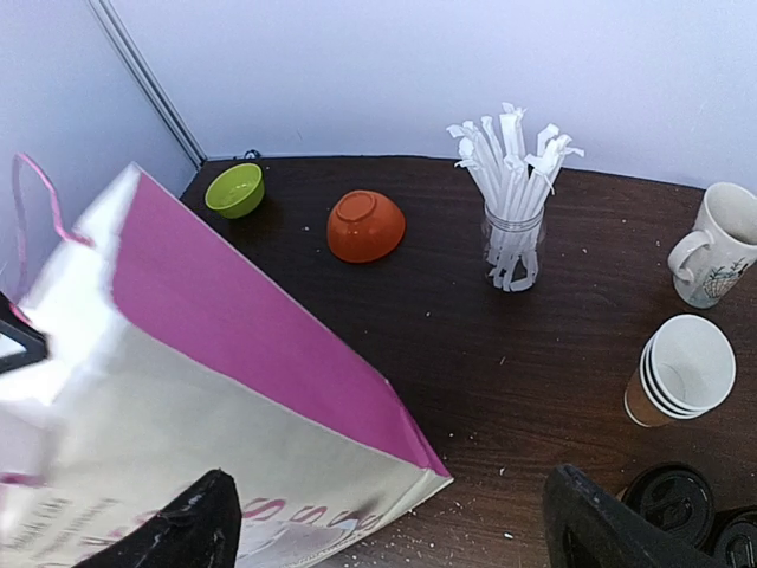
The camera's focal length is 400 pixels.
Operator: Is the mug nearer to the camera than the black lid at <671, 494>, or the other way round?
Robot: the black lid
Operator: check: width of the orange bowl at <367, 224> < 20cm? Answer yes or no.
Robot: yes
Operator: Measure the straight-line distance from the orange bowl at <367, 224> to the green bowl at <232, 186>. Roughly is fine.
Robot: approx. 32cm
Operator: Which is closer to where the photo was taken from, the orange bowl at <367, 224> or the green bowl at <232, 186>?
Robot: the orange bowl
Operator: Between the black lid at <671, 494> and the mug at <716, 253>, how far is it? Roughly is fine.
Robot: approx. 25cm
